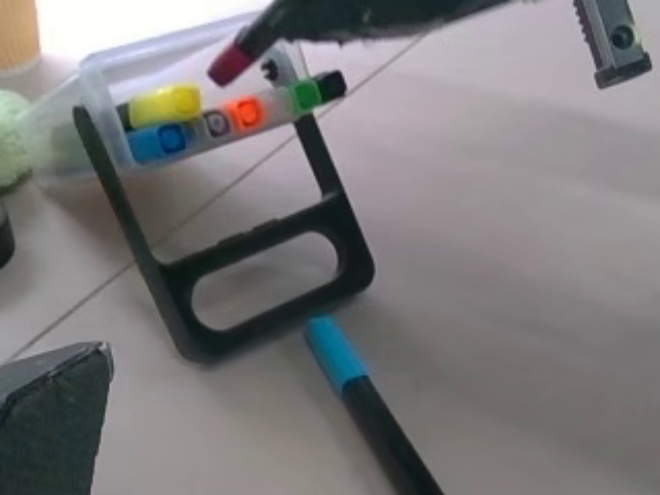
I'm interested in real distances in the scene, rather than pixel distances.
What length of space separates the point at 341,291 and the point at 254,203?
2.92 inches

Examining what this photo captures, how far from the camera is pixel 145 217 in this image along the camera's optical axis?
34.1 cm

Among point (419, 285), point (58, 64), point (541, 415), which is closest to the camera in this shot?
point (541, 415)

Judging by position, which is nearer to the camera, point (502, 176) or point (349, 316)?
point (349, 316)

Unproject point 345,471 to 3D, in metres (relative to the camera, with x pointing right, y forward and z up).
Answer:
(0.005, 0.237, -0.066)

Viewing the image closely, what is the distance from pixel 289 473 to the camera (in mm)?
236

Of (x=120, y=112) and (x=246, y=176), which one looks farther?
(x=246, y=176)

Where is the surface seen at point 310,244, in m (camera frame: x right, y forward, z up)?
(-0.008, 0.325, 0.001)

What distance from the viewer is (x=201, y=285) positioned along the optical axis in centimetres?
30.8

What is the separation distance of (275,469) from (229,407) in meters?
0.031

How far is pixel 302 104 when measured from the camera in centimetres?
25.8

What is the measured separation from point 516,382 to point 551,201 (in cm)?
11.2

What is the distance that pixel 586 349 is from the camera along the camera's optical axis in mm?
280

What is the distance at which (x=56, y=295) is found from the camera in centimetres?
30.5

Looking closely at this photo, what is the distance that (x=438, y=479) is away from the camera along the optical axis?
9.23 inches

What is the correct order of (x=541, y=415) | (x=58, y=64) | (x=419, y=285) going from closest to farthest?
1. (x=541, y=415)
2. (x=419, y=285)
3. (x=58, y=64)

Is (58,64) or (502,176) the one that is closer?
(502,176)

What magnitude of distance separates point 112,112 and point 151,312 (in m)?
0.077

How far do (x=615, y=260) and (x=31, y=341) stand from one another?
8.73 inches

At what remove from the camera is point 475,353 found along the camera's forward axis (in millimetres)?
279

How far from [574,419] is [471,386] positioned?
0.034m

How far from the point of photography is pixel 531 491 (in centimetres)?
23.1

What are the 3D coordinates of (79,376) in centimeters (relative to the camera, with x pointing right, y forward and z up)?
(-2.7, 8.7, -1.4)
